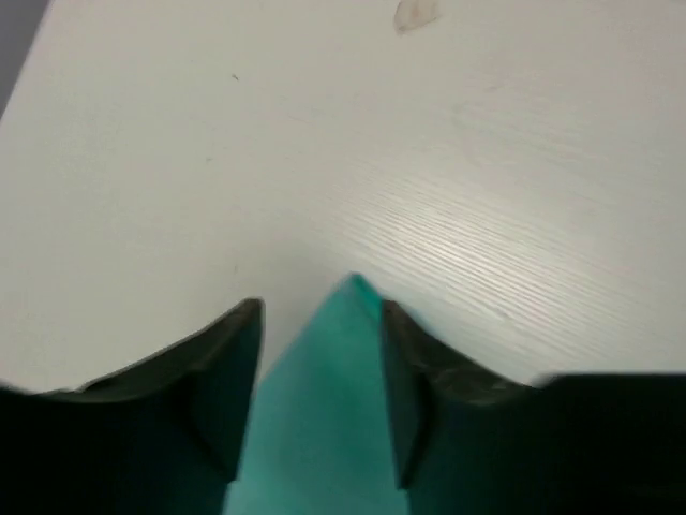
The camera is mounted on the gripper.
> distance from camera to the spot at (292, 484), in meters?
The spot at (292, 484) sits about 0.239 m away.
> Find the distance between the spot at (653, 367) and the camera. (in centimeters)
Approximately 20.6 cm.
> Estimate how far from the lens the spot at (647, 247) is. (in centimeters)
Depth: 20.8 cm.
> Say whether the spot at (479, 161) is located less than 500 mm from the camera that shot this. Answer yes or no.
yes
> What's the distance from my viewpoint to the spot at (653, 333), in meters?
Looks like 0.207 m.
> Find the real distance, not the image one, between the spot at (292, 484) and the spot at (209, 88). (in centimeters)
approx 24.5 cm
